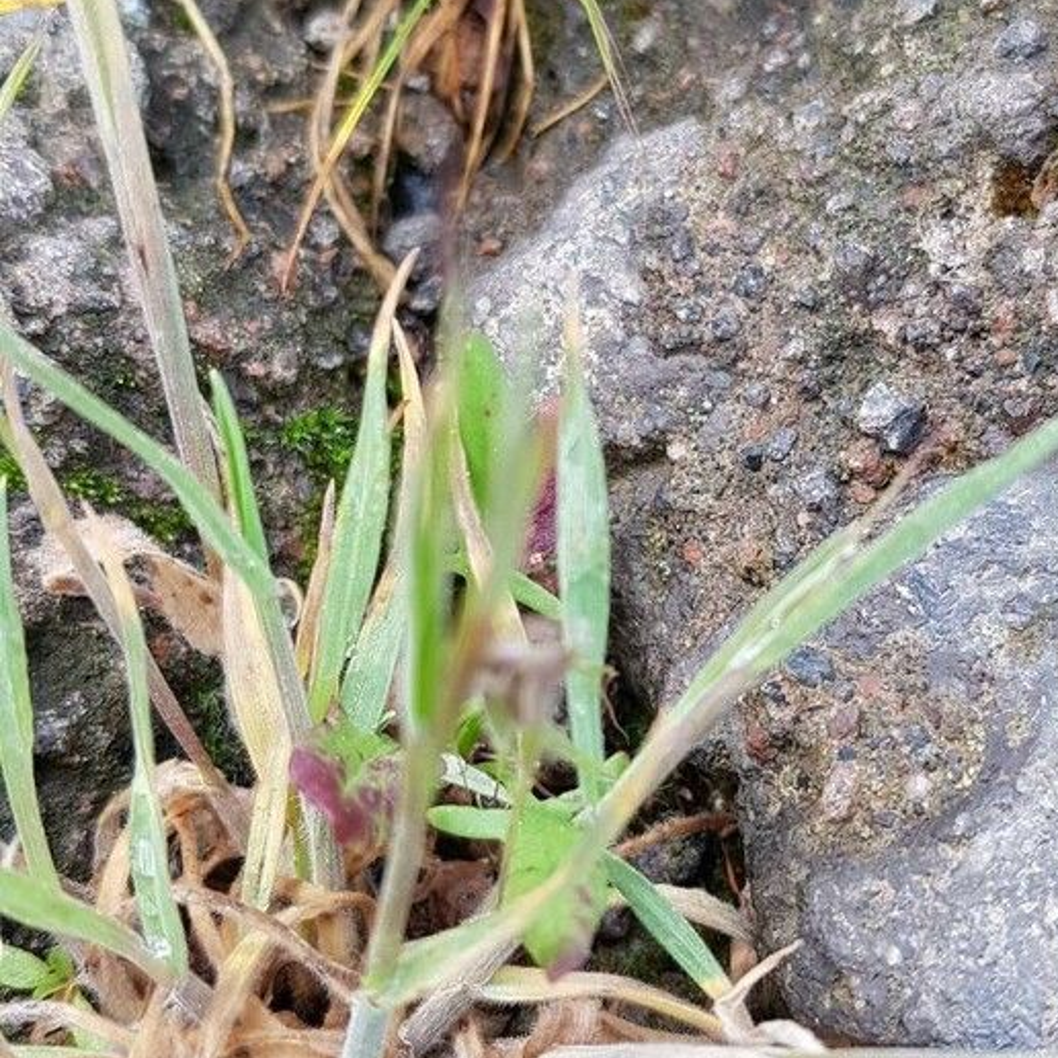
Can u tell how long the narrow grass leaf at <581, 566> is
2.0 in
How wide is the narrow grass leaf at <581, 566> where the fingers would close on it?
0.2 in
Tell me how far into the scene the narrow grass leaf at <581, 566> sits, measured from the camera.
8.7 in
